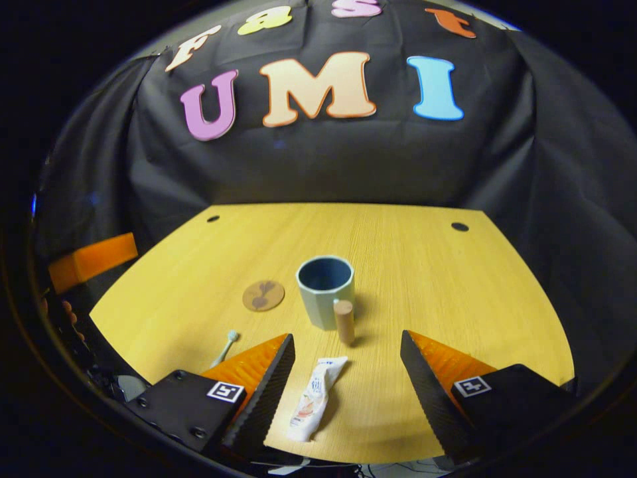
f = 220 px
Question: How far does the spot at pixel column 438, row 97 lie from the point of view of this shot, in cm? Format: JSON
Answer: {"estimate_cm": 40.4}

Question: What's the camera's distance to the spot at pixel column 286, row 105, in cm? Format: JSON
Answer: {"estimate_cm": 53.6}

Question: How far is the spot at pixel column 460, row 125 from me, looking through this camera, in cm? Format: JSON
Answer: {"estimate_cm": 44.6}

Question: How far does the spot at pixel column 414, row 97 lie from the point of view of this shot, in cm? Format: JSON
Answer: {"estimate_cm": 42.2}

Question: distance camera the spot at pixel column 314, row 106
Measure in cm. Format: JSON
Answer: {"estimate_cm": 52.5}

